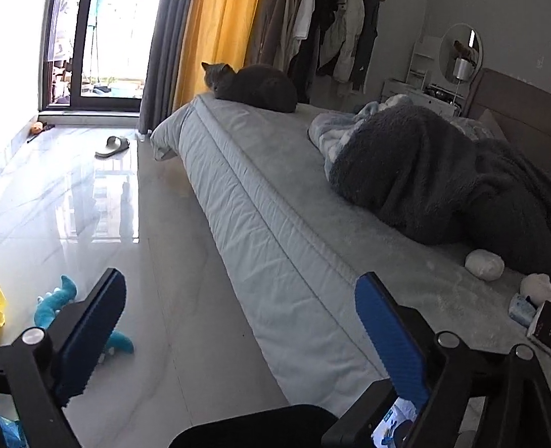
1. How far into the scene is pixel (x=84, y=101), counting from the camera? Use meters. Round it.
1.72 m
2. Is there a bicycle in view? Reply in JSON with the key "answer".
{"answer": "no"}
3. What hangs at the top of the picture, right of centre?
Some clothes are hanging there.
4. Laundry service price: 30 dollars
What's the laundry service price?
30 dollars
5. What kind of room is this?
A bedroom
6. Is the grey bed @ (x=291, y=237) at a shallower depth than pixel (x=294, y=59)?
yes
